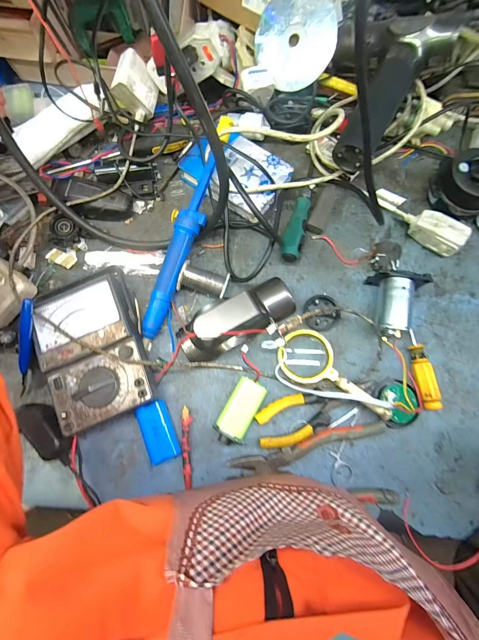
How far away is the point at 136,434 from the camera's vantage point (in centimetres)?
36.7

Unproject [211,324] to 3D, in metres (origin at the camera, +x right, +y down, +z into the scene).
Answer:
(-0.033, 0.005, 0.344)

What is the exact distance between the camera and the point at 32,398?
37.9cm

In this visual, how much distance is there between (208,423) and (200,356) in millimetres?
85

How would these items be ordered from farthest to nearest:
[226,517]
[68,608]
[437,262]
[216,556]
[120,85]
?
[437,262] > [120,85] > [226,517] > [216,556] > [68,608]

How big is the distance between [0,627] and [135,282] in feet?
1.144

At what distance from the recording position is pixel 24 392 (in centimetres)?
37.4

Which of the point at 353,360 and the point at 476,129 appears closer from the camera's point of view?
the point at 353,360

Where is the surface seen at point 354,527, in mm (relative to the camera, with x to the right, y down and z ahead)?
(91, 164, 235)

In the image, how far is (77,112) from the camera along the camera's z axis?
0.448 m

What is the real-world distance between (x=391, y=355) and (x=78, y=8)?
0.685 meters

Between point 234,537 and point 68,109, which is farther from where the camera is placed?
point 68,109

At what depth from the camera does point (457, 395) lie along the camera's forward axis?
0.378 m

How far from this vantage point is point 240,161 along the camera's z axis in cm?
43.1

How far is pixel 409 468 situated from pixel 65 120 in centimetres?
65.7

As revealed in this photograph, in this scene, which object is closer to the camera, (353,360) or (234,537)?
(234,537)

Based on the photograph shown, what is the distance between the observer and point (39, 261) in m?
0.425

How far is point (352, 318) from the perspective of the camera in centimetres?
40.3

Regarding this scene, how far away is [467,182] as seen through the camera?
1.294 feet

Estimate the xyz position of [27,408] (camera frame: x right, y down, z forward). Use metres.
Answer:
(-0.247, 0.103, 0.343)

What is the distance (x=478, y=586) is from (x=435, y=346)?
256 millimetres

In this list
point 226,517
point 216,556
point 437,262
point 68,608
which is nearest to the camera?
point 68,608

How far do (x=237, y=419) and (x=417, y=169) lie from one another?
0.460 metres
